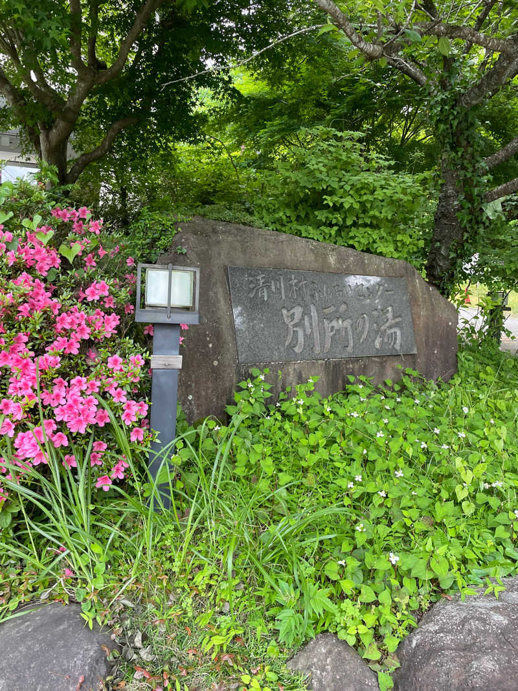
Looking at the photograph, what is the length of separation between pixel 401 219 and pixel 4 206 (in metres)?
3.92

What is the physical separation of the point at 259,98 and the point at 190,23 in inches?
95.3

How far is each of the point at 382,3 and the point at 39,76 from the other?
5400 millimetres

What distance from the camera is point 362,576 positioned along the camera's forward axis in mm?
2119

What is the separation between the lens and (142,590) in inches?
78.7

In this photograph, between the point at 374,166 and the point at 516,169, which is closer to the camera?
the point at 374,166

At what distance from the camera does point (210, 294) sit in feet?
11.5

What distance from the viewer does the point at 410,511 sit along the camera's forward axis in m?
2.45

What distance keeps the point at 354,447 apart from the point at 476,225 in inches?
155

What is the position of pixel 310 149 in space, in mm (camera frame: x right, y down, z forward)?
(567, -2163, 4824)

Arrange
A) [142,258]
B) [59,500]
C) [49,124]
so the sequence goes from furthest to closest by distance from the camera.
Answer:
[49,124] > [142,258] > [59,500]

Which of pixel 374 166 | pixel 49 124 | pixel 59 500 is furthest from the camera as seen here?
pixel 49 124

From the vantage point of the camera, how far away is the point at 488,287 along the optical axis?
6574 millimetres

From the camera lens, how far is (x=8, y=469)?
2.19 meters

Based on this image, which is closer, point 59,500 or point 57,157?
point 59,500

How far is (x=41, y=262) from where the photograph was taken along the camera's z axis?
2.53m

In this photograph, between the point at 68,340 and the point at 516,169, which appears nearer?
the point at 68,340

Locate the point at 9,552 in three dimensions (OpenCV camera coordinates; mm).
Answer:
(-1189, 987, 2084)

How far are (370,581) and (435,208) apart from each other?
590cm

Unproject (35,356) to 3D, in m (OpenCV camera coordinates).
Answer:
(-1.25, 0.06, 2.45)

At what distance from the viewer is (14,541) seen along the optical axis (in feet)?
7.13

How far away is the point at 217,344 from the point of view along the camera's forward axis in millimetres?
3506

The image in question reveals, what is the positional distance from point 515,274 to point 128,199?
679 centimetres
